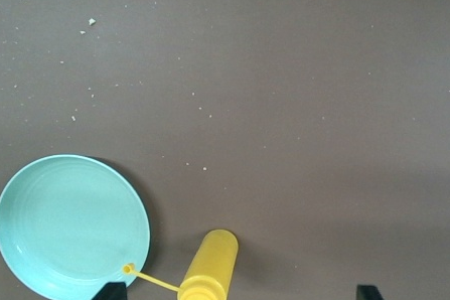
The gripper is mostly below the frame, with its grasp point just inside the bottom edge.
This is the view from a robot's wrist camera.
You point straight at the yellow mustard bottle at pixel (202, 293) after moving 5.2 centimeters to the left and 9.8 centimeters down.
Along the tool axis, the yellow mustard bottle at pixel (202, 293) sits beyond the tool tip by 19.5 centimeters.
